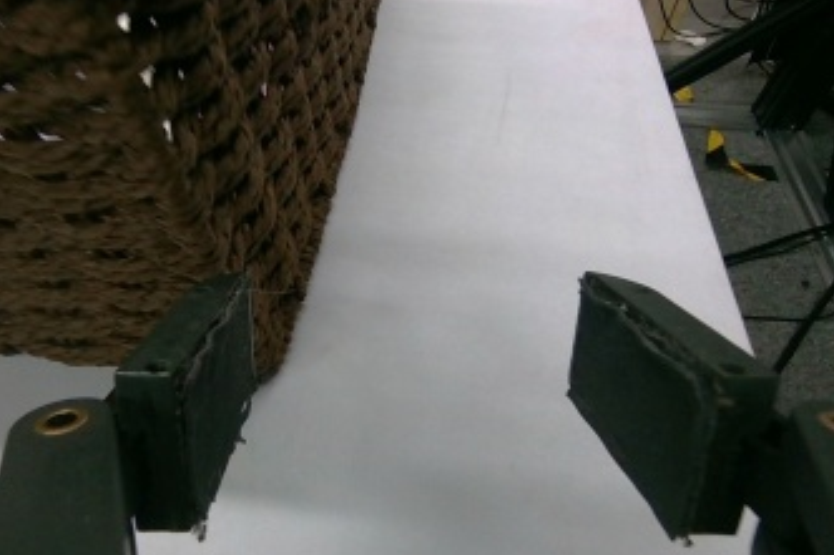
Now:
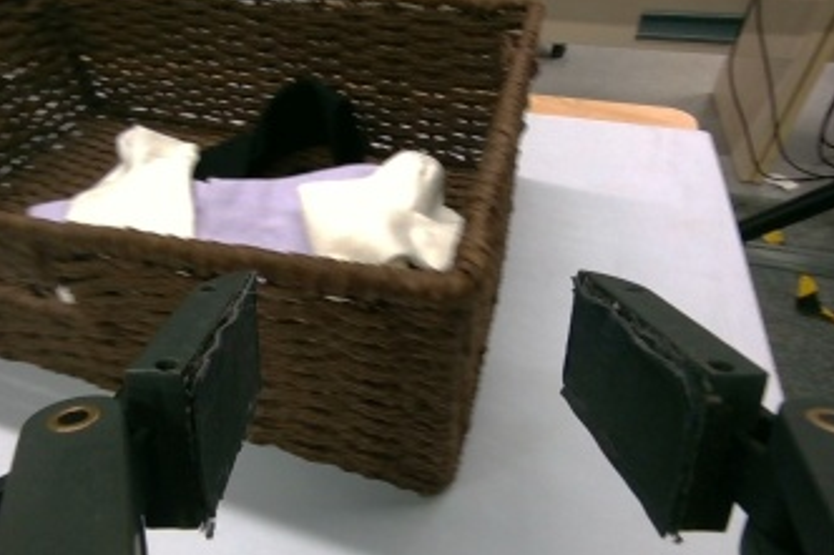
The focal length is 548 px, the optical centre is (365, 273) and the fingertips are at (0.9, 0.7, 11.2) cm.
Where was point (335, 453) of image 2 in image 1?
[102, 348]
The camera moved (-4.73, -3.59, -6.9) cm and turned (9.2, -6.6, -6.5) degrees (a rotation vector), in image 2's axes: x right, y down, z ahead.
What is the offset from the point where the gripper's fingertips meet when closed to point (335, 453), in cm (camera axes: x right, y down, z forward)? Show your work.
In image 1: (102, 348)
Lens distortion: small
Corrected for the turn = (102, 348) rotated by (-9.2, 6.6, 6.5) degrees = (158, 408)
Shift in x = 158 - 335 = -177 px
Pixels from centre = 158 - 365 = -207 px
Depth = (focal length * move right - pixels from centre * move ahead) / shift = (548 * (-4.73) - (-207) * (-6.9)) / (-177) = (-2592.04 - 1428.3) / (-177) = -4020.34 / (-177) = 22.7 cm
Right of the camera = (x - centre x) * depth / focal length = (335 - 365) * 22.7 / 548 = -1.2 cm
Down from the camera = (y - centre y) * depth / focal length = (453 - 273) * 22.7 / 548 = 7.5 cm
From the fingertips = (right, down, depth) - fingertips = (-1.2, 7.5, 22.7) - (0.9, 0.7, 11.2) = (-2.1, 6.8, 11.5) cm
Would the fingertips close on that exact spot? no
